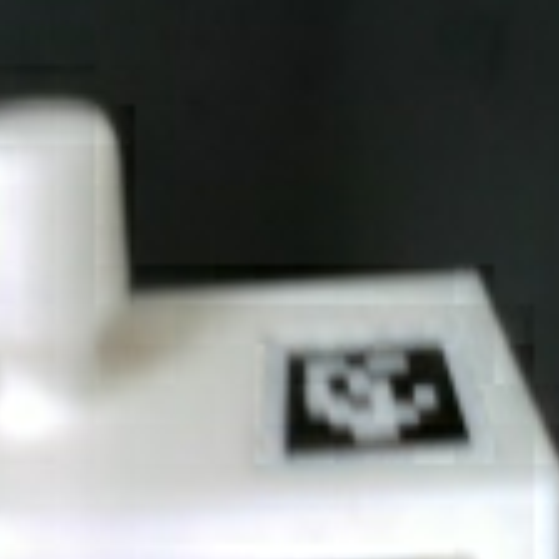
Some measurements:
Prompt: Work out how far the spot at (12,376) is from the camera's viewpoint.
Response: It's about 86 mm away.

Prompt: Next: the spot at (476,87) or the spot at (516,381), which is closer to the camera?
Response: It looks like the spot at (516,381) is nearer.

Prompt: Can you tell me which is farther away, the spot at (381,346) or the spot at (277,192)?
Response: The spot at (277,192), by depth.

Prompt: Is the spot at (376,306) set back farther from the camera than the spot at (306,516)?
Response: Yes

